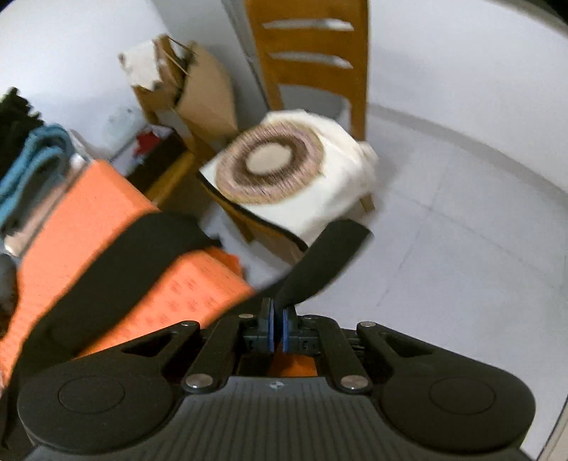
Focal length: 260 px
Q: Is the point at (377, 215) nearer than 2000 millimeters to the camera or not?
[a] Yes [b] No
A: a
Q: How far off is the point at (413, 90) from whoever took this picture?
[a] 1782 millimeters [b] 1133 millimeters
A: b
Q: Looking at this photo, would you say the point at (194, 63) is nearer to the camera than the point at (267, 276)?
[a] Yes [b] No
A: a
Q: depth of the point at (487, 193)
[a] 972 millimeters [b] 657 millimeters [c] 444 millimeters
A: a
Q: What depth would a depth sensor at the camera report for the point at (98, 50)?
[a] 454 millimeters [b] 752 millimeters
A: b
